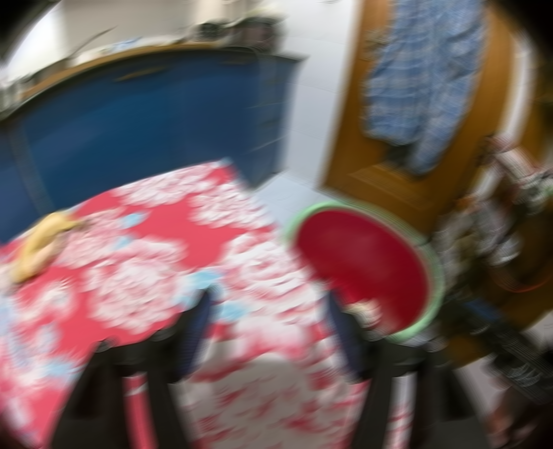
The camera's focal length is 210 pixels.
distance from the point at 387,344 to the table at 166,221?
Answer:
Estimated: 10.8 inches.
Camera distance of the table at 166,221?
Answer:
Somewhere near 10.2 inches.
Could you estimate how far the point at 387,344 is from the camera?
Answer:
The camera is 2.6 inches from the point at 387,344.
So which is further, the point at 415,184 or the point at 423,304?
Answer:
The point at 415,184 lies farther out.
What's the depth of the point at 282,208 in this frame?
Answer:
About 45.6 inches.
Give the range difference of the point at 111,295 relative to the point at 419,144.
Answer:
That's about -23.1 inches.
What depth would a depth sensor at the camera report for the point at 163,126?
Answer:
The depth is 20.5 inches.
